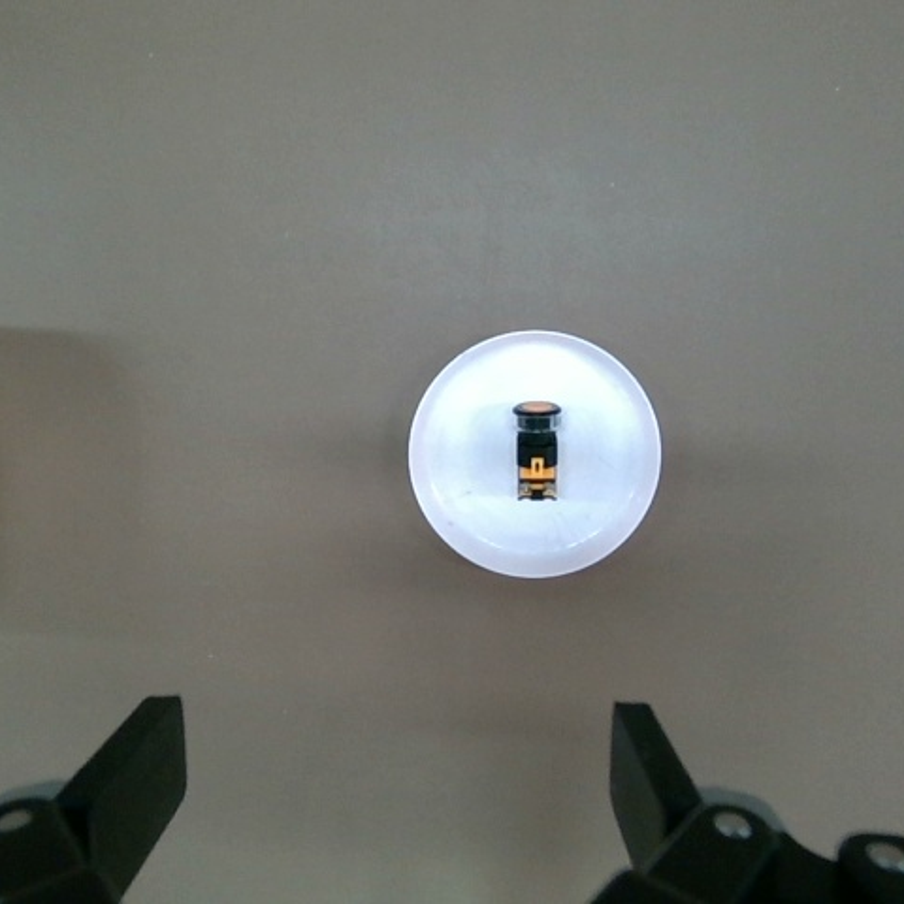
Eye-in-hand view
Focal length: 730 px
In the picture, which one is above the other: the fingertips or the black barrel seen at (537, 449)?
The black barrel seen at (537, 449).
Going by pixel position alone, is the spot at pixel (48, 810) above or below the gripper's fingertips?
Below.
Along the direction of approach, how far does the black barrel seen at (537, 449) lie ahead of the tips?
14.1 in.
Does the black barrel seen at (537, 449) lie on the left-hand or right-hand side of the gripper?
Right.
